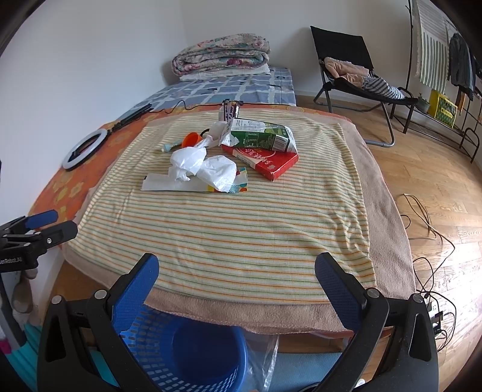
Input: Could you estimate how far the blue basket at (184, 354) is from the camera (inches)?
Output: 13.9 inches.
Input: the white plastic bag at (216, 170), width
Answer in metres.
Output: 0.059 metres.
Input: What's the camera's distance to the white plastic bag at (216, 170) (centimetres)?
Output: 28.8 centimetres.
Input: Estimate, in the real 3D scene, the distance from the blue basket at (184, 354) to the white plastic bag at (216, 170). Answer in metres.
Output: 0.476 metres.
